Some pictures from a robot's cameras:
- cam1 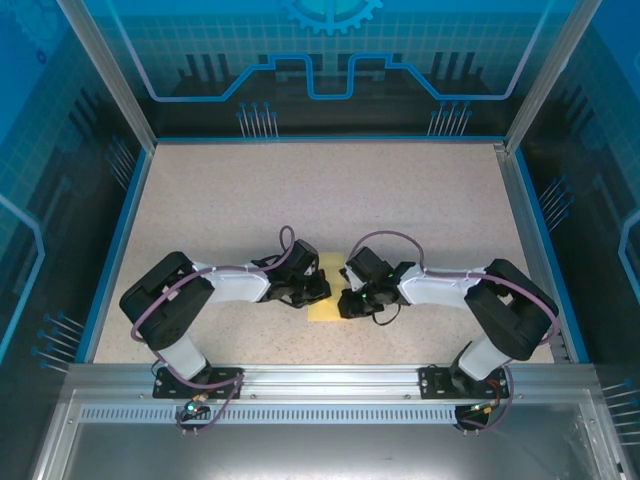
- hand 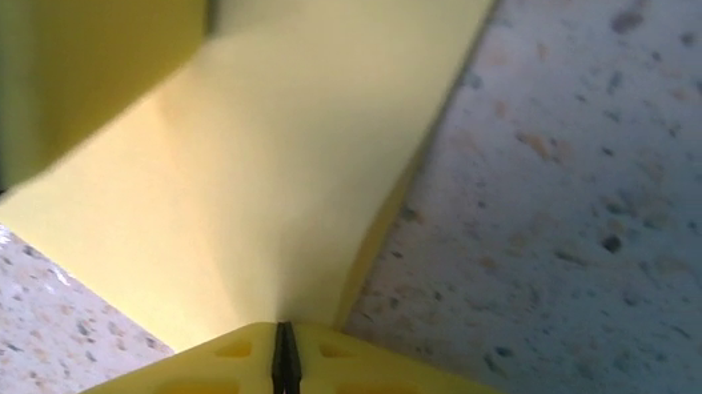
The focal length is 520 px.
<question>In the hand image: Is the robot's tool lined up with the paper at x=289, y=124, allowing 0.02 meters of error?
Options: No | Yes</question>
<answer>No</answer>
